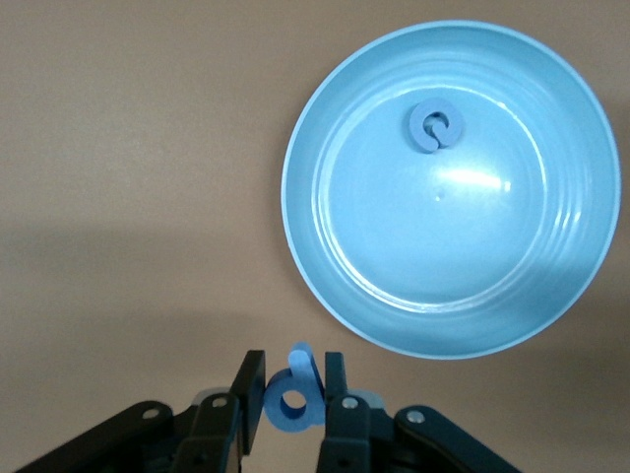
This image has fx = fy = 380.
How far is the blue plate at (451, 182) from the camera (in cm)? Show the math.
Real span ≈ 19.7 cm
Edge pixels: (437, 23), (464, 357)
Apparent span = √((464 − 437)² + (357 − 23)²) = 335 px
Depth = focal length × real span / apparent span = 380 × 19.7 / 335 = 22.3 cm
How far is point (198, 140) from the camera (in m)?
0.25
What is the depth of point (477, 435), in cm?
26.3
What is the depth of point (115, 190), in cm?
25.5
